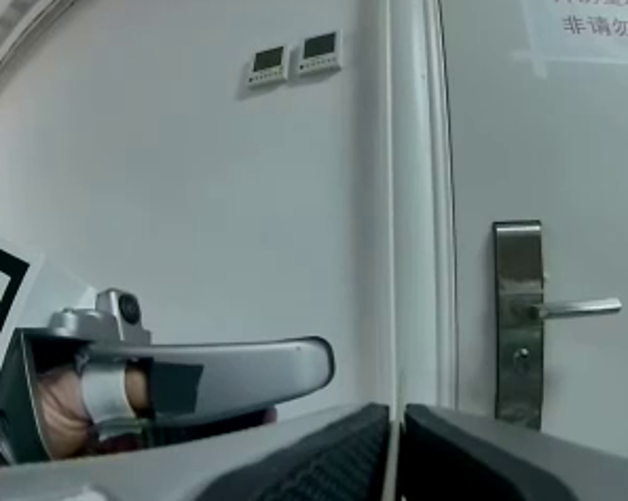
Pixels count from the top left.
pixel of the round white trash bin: No round white trash bin in this image
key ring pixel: Not in this picture
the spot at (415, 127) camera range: 16.9 inches
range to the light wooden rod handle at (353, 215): Light wooden rod handle not found
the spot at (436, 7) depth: 16.8 inches
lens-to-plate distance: 14.2 inches
